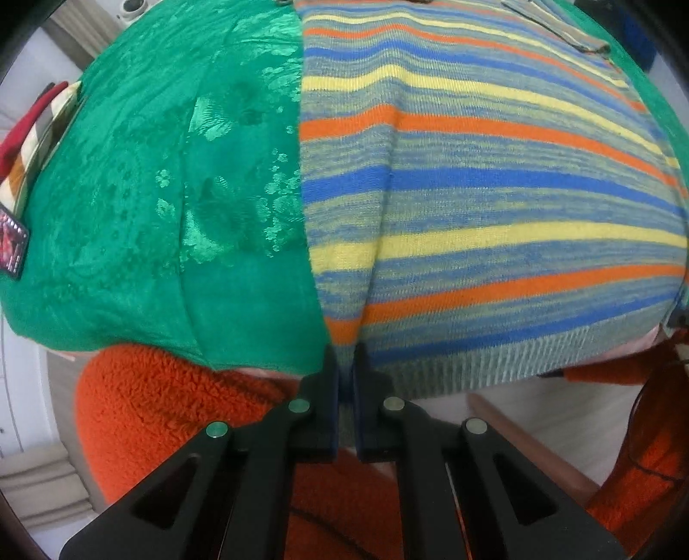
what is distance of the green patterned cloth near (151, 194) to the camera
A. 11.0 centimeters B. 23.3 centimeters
A
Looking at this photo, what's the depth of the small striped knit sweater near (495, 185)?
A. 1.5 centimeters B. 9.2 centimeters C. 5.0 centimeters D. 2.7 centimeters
B
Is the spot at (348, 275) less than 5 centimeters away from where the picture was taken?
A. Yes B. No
B
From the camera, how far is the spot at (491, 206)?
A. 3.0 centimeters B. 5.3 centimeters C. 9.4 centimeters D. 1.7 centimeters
C
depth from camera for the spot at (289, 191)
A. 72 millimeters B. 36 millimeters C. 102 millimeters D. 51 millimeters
C
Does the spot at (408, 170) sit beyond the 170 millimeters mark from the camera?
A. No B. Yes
A
